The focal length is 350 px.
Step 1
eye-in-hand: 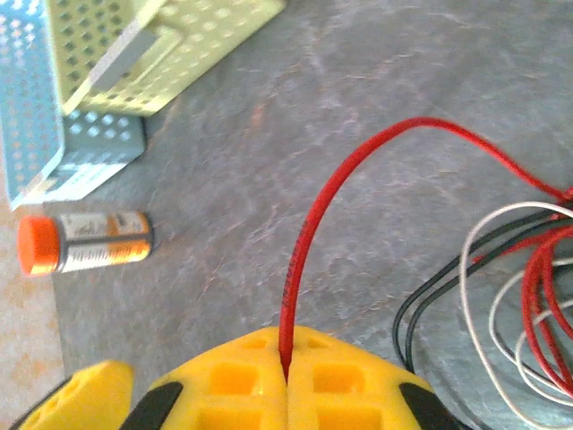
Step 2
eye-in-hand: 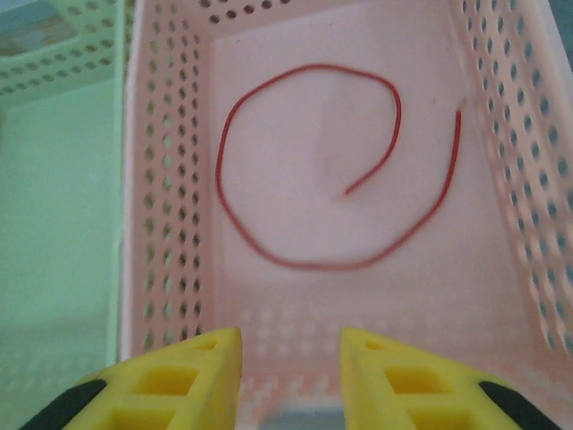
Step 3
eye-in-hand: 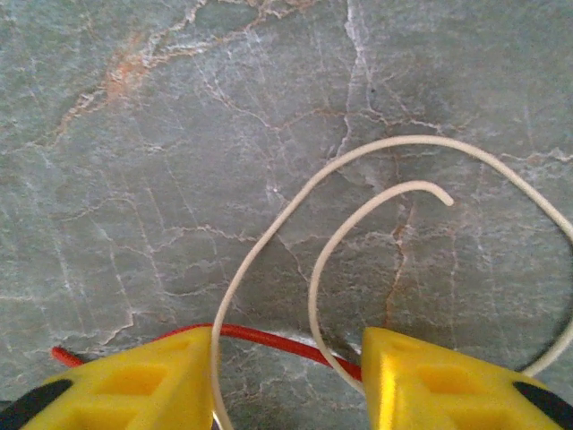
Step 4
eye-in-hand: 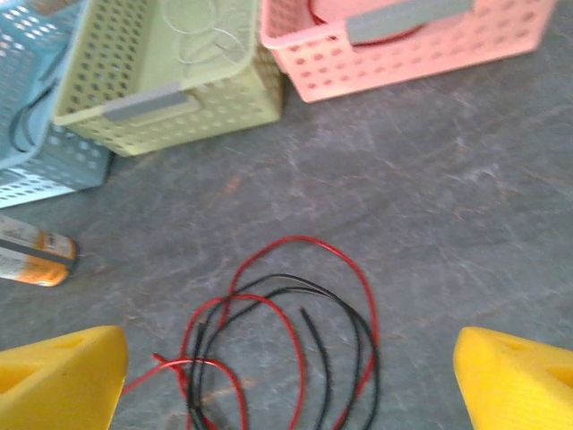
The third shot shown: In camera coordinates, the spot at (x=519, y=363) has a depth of 8.5 centimetres.
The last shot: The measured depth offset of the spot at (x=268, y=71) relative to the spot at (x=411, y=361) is 7.7 centimetres.
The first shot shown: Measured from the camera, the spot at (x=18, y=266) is 63.4 centimetres away.
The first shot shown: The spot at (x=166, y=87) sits 30.7 centimetres from the camera.
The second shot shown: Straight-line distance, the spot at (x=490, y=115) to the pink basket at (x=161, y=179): 20.0 centimetres.
